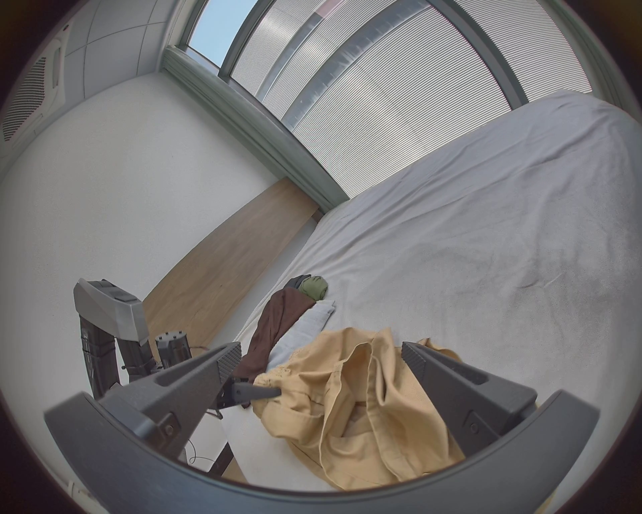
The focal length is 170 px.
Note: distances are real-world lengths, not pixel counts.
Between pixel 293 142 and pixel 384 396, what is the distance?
4.687 feet

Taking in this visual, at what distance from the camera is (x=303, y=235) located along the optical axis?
1.340m

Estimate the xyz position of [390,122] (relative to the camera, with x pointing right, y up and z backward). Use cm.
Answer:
(43.6, 84.2, -87.0)

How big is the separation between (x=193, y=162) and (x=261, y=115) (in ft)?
1.987

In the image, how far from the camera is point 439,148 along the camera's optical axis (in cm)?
73.8

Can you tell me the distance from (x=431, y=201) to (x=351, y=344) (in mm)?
470

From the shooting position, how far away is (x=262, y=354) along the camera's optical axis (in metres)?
0.440

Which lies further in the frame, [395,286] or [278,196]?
[278,196]

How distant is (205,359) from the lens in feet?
0.209

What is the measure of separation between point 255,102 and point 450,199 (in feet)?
5.202

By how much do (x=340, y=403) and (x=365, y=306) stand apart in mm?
227

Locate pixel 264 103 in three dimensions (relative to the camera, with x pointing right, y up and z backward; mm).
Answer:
(-449, 1240, -1078)

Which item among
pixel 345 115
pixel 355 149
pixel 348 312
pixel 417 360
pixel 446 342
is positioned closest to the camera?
pixel 417 360

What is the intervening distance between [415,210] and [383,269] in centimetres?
23.8

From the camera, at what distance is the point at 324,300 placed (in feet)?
1.580

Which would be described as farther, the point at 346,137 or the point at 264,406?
the point at 346,137

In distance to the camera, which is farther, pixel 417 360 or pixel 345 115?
pixel 345 115

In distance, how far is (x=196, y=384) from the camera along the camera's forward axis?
4.8cm

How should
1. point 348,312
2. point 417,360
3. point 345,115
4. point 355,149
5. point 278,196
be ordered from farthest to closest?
1. point 278,196
2. point 355,149
3. point 345,115
4. point 348,312
5. point 417,360

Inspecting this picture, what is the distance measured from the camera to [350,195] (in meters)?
1.350

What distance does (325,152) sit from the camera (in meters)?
1.188

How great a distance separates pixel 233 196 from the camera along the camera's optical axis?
110.2 centimetres

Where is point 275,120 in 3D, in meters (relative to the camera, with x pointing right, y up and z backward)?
(-0.365, 1.093, -1.149)
